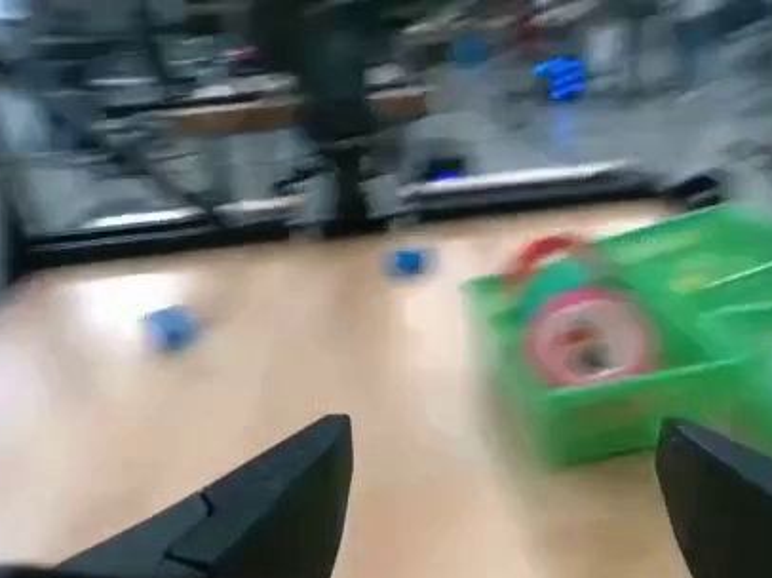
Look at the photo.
How far does the camera sit from the small blue block at <172, 322>? [m]
0.486
Where does the small blue block at <172, 322> sit laterally compared with the fingertips? [m] Use signs: + is right.
-0.236
